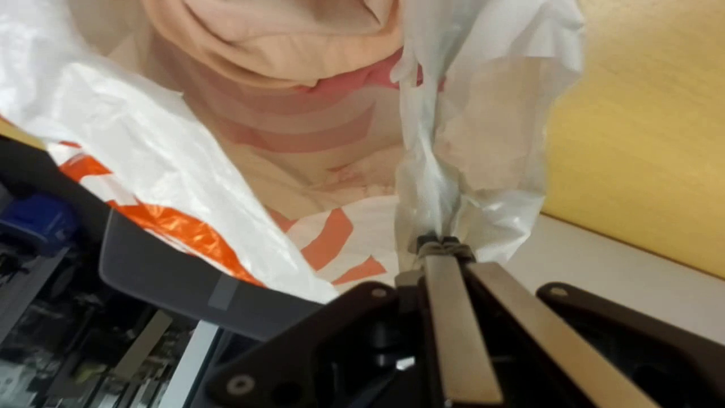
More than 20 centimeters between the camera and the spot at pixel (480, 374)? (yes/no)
No
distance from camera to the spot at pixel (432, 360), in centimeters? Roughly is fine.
9 centimeters
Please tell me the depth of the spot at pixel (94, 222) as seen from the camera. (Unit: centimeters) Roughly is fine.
374 centimeters
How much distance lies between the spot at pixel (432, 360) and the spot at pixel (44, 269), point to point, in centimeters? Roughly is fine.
510 centimeters
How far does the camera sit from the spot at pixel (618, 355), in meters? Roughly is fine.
0.11 meters
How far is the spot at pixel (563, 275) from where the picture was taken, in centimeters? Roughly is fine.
47 centimeters
